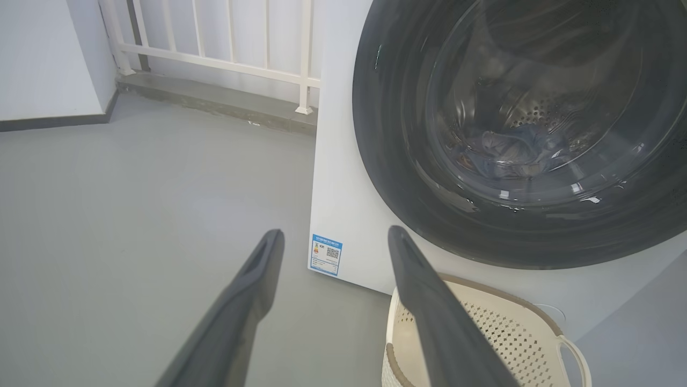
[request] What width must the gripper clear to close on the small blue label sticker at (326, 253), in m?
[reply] 0.066 m
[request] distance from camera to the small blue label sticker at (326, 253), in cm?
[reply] 57.5 cm
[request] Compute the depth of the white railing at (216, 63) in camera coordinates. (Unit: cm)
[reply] 123.3 cm
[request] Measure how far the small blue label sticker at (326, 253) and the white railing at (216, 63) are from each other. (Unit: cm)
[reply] 119.0 cm
